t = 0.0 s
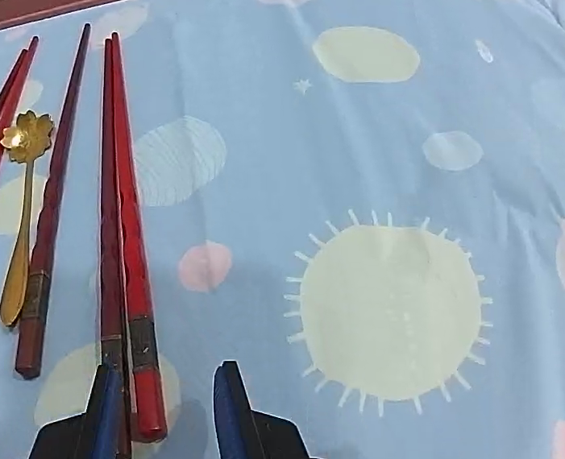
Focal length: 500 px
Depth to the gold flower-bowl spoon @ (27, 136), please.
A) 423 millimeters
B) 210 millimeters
B
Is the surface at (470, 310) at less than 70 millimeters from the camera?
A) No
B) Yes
A
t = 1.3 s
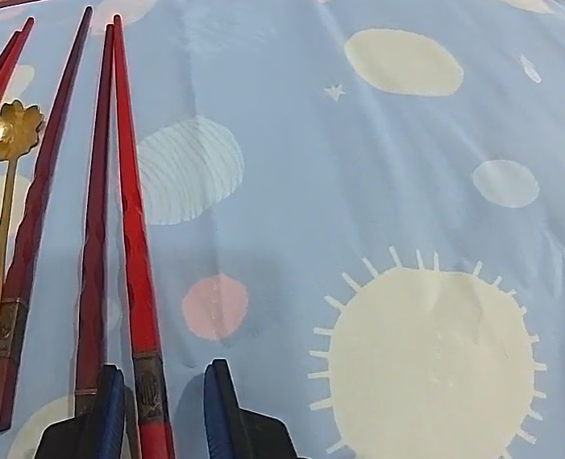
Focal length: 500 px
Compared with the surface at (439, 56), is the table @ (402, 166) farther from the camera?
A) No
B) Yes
A
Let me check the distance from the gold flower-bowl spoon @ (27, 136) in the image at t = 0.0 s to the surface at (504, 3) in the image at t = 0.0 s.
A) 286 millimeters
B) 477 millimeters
A
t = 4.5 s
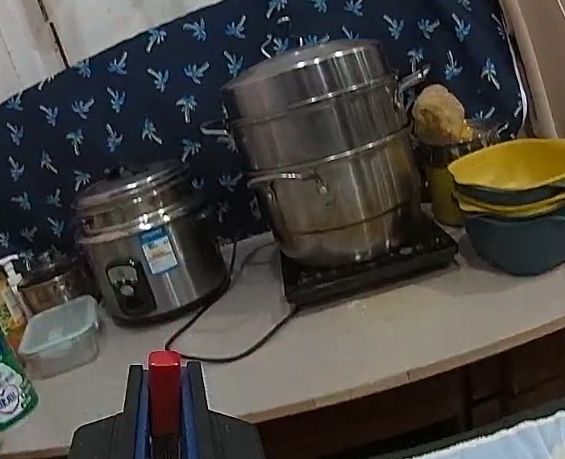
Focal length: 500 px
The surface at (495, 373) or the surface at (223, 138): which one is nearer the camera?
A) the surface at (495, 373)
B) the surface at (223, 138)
A
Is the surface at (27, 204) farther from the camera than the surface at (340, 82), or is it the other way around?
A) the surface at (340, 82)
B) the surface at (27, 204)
B
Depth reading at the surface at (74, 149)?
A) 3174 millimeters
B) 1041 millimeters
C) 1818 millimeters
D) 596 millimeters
B
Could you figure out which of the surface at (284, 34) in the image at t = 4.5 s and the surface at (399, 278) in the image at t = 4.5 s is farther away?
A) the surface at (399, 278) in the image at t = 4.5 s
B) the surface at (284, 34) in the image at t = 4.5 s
B
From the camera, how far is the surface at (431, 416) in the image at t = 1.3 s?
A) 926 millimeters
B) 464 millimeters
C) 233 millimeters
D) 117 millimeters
D
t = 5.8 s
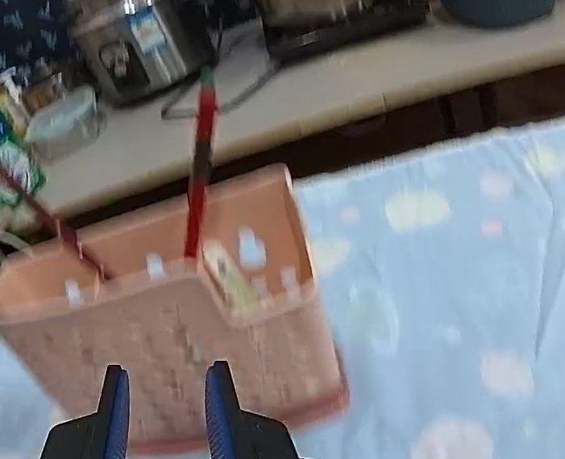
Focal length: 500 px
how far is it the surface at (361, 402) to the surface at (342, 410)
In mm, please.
13 millimeters
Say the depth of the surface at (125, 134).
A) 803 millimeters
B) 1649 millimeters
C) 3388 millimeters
A
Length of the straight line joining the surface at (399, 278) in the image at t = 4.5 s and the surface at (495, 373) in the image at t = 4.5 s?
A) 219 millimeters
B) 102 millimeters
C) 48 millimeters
A
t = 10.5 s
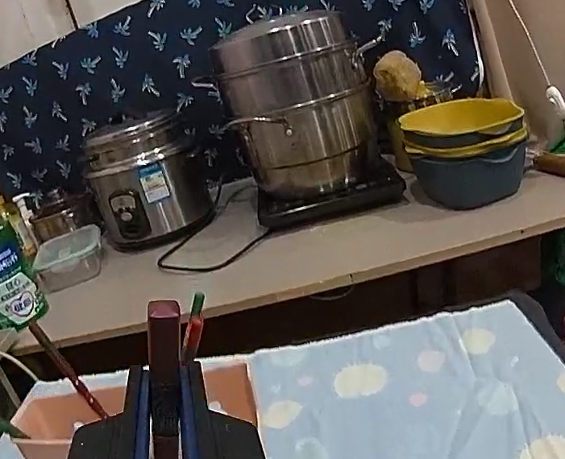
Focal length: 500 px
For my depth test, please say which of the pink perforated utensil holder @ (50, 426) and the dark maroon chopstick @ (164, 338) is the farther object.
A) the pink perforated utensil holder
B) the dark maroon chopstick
A
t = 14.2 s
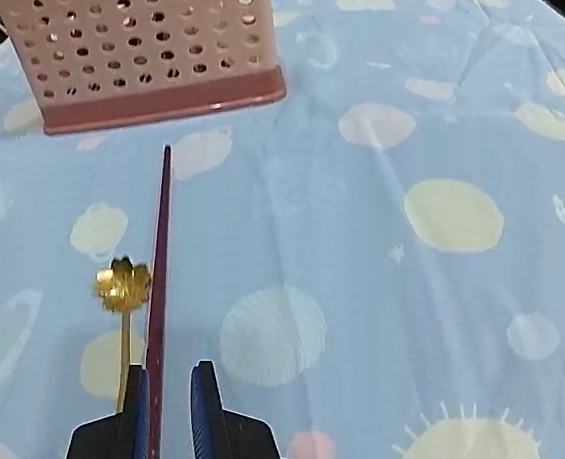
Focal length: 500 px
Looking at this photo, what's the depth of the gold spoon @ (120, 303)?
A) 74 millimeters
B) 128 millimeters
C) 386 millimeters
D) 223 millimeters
D
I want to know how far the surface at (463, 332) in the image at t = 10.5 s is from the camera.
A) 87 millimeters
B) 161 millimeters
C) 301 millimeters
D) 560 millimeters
D
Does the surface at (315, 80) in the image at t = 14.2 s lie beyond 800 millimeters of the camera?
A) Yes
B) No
B
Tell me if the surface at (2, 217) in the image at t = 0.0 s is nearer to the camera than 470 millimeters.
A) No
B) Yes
B
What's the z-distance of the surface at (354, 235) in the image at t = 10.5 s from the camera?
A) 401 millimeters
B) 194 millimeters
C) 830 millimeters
C
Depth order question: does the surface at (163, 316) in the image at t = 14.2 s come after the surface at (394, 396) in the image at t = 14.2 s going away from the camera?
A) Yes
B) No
A
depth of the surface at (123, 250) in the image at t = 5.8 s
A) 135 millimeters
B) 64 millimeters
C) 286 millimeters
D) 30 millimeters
C
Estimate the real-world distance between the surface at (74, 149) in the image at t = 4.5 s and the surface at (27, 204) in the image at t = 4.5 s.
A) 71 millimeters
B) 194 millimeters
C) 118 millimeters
B
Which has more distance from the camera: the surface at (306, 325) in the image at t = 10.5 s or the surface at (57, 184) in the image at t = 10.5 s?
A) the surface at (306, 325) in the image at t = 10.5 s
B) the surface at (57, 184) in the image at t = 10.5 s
B
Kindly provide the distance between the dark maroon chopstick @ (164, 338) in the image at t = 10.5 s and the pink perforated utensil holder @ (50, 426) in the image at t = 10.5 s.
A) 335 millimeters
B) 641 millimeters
A
